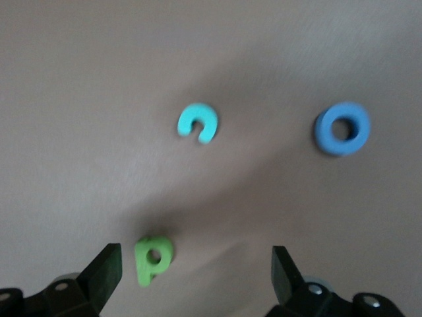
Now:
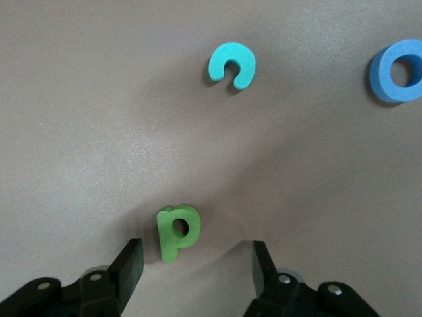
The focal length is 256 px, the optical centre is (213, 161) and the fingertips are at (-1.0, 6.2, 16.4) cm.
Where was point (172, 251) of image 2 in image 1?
[146, 276]
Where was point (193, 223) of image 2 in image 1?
[165, 253]
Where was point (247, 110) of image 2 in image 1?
[212, 157]
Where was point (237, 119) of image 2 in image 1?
[204, 164]
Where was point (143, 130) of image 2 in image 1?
[125, 172]
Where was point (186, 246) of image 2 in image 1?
[158, 272]
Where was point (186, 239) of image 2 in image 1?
[159, 266]
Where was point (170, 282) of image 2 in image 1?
[146, 300]
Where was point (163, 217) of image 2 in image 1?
[140, 247]
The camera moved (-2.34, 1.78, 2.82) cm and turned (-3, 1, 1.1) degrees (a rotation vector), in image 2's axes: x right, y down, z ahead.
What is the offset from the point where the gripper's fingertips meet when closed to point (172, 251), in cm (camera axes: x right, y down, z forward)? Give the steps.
In image 1: (146, 276)
Lens distortion: small
With the camera's turn undone = (146, 276) rotated by (3, -1, -1.1) degrees = (145, 262)
Parallax in x = 145 - 172 = -27 px
Pixels from centre = 145 - 213 = -68 px
Depth = (focal length × move right - pixels from centre × move ahead) / parallax = (256 × (-2.34) - (-68) × 2.82) / (-27) = (-599.04 - (-191.76)) / (-27) = -407.28 / (-27) = 15.1 cm
Right of the camera = (x - centre x) × depth / focal length = (172 - 213) × 15.1 / 256 = -2.4 cm
Down from the camera = (y - centre y) × depth / focal length = (251 - 161) × 15.1 / 256 = 5.3 cm
From the fingertips = (right, down, depth) - fingertips = (-2.4, 5.3, 15.1) - (-1.0, 6.2, 16.4) = (-1.4, -0.9, -1.3) cm
Between the fingers? maybe
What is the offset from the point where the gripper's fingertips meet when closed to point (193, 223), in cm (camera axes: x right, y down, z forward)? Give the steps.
In image 1: (165, 253)
Lens distortion: small
With the camera's turn undone = (165, 253) rotated by (3, -1, -1.1) degrees = (163, 239)
Parallax in x = 163 - 193 = -30 px
Pixels from centre = 163 - 213 = -50 px
Depth = (focal length × move right - pixels from centre × move ahead) / parallax = (256 × (-2.34) - (-50) × 2.82) / (-30) = (-599.04 - (-141)) / (-30) = -458.04 / (-30) = 15.3 cm
Right of the camera = (x - centre x) × depth / focal length = (193 - 213) × 15.3 / 256 = -1.2 cm
Down from the camera = (y - centre y) × depth / focal length = (223 - 161) × 15.3 / 256 = 3.7 cm
From the fingertips = (right, down, depth) - fingertips = (-1.2, 3.7, 15.3) - (-1.0, 6.2, 16.4) = (-0.2, -2.5, -1.1) cm
Between the fingers? no
